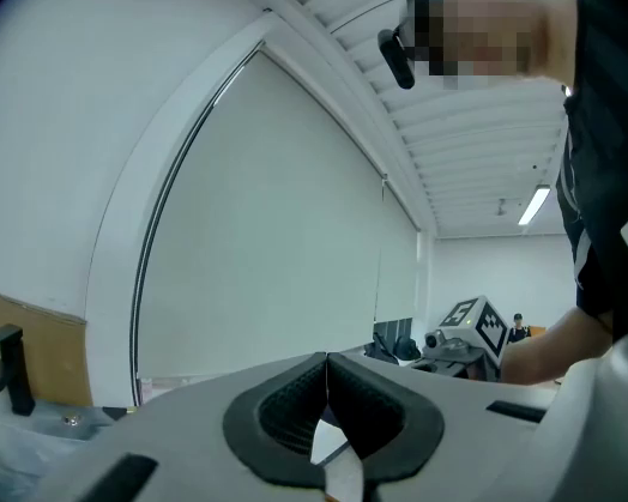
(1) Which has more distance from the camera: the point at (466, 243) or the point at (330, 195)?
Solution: the point at (466, 243)
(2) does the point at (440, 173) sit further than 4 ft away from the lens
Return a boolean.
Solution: true
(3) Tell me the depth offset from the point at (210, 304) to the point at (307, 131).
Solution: 1.6 ft
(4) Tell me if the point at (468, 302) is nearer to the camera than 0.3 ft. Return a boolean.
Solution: false
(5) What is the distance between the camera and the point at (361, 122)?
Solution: 5.0 ft
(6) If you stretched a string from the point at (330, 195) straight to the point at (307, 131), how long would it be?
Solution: 1.6 ft
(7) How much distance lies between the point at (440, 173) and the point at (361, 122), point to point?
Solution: 5.2 ft
